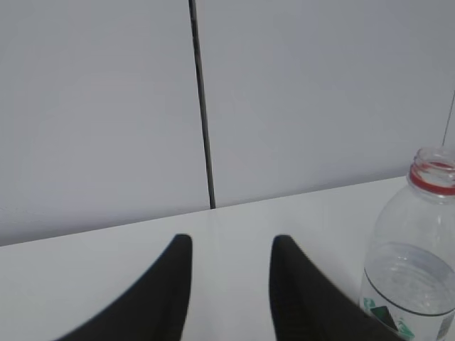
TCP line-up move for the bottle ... right by 11.0 centimetres / down by 7.8 centimetres
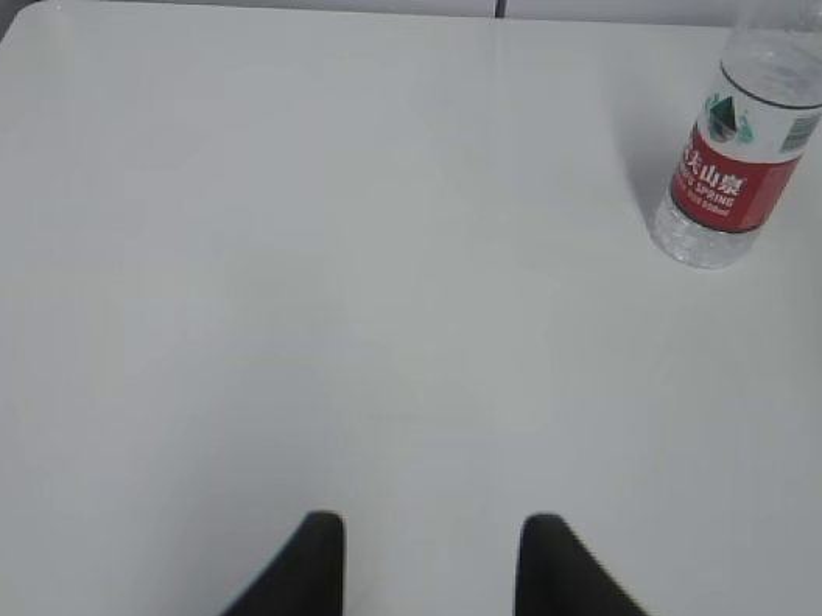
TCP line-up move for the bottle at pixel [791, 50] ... right by 17.2 centimetres / up by 7.3 centimetres
